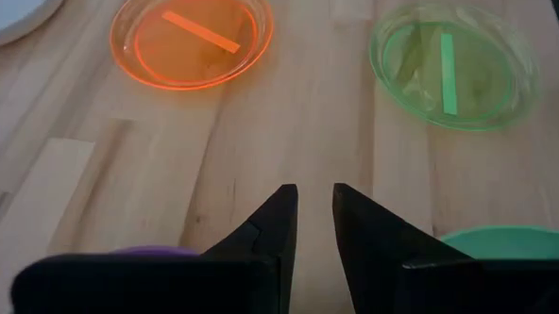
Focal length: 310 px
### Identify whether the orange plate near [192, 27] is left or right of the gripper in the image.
Hmm, left.

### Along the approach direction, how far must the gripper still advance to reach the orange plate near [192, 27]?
Roughly 9.7 in.

